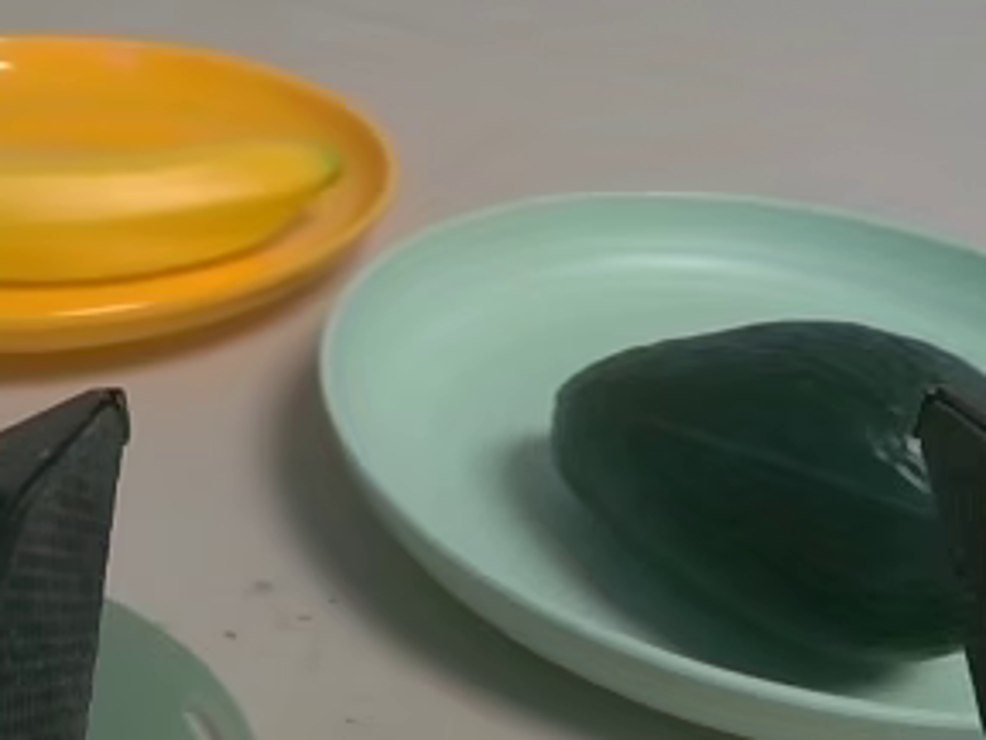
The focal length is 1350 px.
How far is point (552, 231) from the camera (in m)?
0.318
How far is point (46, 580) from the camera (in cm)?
10.3
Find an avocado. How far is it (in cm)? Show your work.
Pixel: (751, 457)
Edges: (740, 617), (799, 325)
Span in pixels = √((799 - 740)² + (617 - 325)²) = 298 px
Real span ≈ 4.6 cm
Distance = focal length · real span / span in pixels = 1350 · 4.6 / 298 = 20.8 cm
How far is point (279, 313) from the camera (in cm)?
31.1
